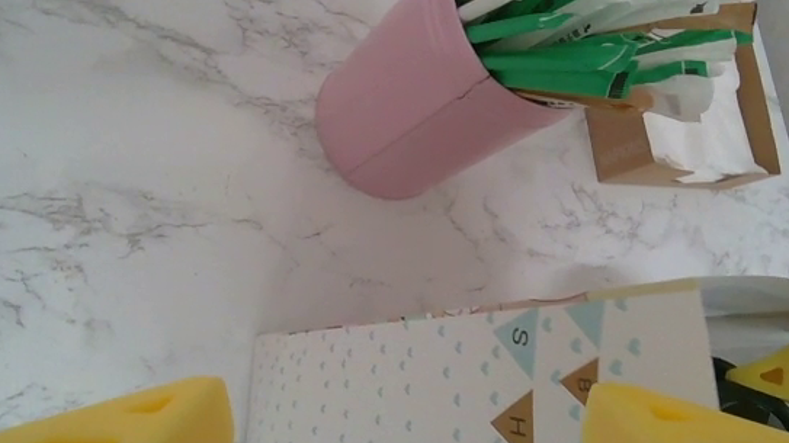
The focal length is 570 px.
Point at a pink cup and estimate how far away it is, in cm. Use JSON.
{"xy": [413, 111], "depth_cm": 29.4}
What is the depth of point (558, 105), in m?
0.257
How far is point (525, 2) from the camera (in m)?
0.232
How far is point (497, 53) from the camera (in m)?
0.245
